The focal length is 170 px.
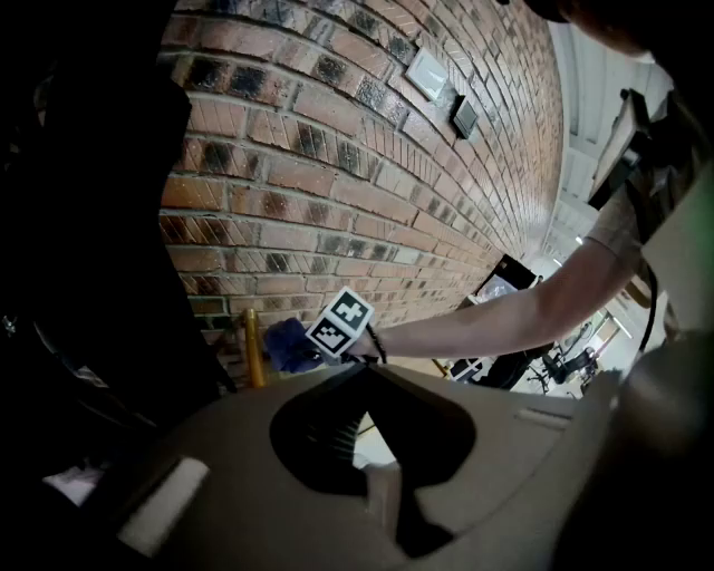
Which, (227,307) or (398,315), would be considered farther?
(398,315)

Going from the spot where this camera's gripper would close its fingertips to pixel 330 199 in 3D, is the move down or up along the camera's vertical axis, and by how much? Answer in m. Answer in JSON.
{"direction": "up", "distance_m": 0.214}

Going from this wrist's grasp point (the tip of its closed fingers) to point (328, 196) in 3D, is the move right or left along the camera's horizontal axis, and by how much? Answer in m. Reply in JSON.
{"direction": "left", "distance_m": 0.064}

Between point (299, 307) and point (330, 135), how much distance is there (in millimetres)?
397

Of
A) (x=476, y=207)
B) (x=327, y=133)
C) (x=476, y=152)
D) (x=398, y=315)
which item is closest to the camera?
(x=327, y=133)

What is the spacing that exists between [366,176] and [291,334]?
0.35 m

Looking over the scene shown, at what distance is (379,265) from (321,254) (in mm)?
191

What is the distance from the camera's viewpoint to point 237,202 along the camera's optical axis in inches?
8.67

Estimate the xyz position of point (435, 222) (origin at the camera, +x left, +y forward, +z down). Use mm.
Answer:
(-241, 484, -193)

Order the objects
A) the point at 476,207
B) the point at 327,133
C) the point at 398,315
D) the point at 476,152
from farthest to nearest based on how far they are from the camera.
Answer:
the point at 398,315
the point at 476,207
the point at 476,152
the point at 327,133

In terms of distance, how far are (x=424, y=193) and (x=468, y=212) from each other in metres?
0.28

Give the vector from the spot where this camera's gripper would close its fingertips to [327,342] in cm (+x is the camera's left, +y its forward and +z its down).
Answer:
(5.5, 13.6, 3.6)

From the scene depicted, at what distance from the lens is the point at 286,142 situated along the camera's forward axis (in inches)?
7.76

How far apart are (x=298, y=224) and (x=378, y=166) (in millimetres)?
194

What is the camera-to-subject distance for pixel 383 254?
468 mm

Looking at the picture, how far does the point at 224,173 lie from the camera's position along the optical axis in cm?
18.3

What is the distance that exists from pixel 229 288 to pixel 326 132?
0.35 meters

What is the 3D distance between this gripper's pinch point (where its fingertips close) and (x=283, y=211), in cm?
28.0

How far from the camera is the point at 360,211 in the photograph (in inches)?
13.54

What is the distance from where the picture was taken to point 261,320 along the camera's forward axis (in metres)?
0.41

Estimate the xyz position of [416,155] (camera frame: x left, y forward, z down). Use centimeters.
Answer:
(-12.7, 30.5, -28.1)

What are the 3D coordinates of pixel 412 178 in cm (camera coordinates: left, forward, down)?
(-12.4, 34.2, -24.3)

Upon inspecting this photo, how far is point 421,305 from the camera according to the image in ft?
2.86

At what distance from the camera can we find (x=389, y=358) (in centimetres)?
58.8

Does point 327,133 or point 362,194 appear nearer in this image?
point 327,133

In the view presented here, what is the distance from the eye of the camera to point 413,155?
302mm
